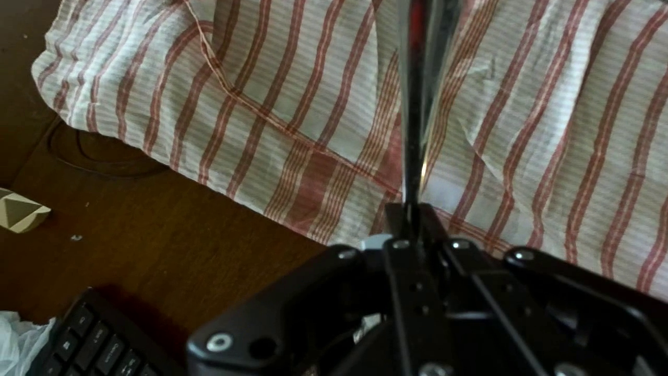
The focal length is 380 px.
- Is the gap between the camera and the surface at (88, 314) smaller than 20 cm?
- no
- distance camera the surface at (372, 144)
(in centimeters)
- ~31.8 cm
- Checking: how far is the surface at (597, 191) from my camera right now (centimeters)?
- ~28.4 cm
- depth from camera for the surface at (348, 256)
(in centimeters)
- ~11.8 cm
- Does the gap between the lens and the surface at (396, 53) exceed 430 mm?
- no
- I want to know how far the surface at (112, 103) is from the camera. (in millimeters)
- ~318 mm
